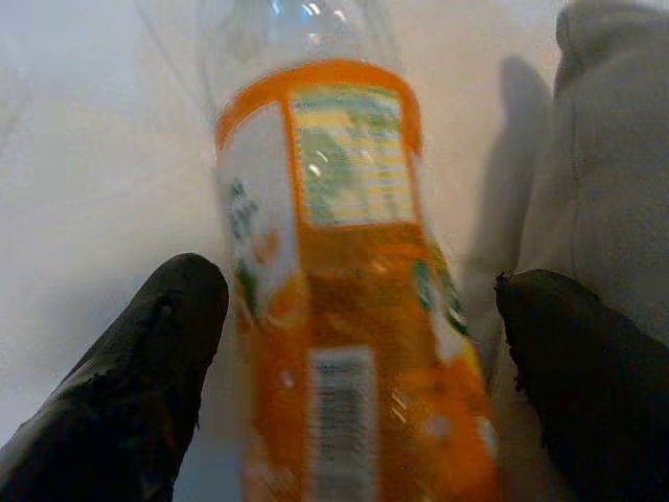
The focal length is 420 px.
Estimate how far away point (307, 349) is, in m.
0.076
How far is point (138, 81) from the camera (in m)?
0.135
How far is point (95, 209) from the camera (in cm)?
12.6
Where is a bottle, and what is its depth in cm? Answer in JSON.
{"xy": [370, 407], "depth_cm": 7.1}
